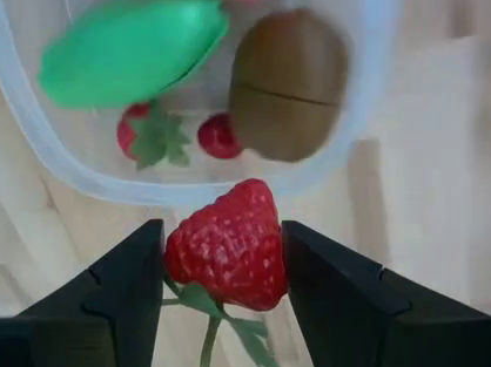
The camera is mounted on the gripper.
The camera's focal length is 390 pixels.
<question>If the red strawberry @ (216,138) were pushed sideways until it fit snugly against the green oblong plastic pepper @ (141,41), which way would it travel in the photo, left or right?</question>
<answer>left</answer>
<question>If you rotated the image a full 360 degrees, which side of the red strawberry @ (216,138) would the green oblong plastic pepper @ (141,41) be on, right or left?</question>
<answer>left</answer>
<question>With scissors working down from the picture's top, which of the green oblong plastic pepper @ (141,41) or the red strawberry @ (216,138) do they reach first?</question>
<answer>the green oblong plastic pepper</answer>
